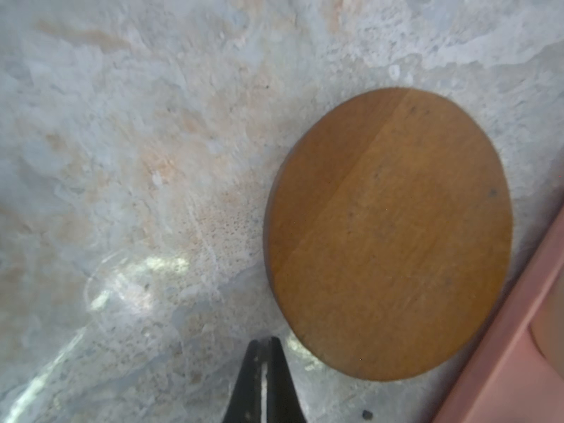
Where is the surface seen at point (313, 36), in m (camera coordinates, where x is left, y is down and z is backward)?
(-0.012, -0.065, -0.096)

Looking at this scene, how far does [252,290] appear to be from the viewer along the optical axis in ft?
0.307

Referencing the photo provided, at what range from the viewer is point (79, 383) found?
0.081 m

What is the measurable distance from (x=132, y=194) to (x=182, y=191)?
0.018 meters

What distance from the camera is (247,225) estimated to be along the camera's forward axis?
0.092 meters

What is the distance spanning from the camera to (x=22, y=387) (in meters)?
0.077

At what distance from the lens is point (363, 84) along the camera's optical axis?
0.337ft

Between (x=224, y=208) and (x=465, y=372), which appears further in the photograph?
(x=465, y=372)

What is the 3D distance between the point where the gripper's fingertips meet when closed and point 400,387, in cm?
7.0

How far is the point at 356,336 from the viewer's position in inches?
3.76

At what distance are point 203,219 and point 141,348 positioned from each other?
2.04 inches

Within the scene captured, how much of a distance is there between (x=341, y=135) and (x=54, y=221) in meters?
0.108

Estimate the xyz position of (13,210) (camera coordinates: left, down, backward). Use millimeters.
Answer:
(94, 0, -75)

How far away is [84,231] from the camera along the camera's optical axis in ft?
0.262

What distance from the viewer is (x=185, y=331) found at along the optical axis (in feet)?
0.288

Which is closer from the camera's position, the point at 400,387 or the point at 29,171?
the point at 29,171

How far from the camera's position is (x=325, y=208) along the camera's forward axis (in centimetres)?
9.1

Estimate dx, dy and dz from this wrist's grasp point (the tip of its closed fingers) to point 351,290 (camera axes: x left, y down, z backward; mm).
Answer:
(-35, -23, -1)

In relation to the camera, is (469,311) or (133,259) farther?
(469,311)

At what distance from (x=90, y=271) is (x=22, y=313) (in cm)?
2.7

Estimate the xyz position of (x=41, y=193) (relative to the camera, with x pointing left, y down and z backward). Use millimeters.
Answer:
(85, -6, -76)

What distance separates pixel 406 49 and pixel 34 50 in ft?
0.462

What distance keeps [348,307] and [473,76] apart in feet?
0.365

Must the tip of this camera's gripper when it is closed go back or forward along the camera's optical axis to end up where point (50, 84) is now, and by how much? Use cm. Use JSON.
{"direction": "back", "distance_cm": 1.8}

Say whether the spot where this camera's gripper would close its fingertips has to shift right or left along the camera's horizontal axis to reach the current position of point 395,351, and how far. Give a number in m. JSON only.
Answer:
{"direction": "right", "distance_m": 0.054}
